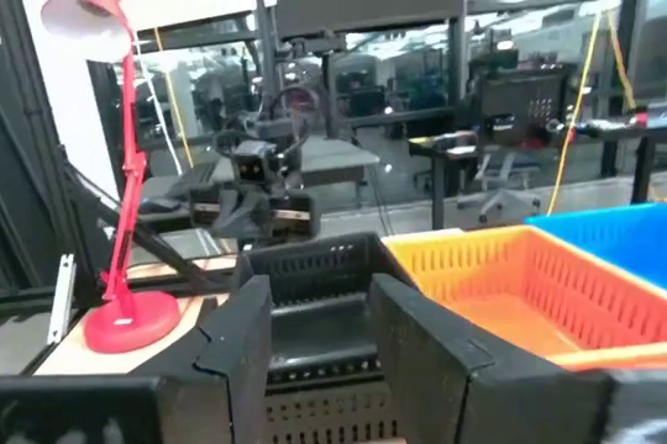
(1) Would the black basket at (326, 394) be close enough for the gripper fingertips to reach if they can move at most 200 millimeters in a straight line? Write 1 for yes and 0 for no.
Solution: 1
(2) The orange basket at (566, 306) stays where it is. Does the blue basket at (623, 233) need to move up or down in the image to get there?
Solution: Down
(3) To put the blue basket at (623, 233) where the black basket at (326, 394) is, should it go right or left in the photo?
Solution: Left
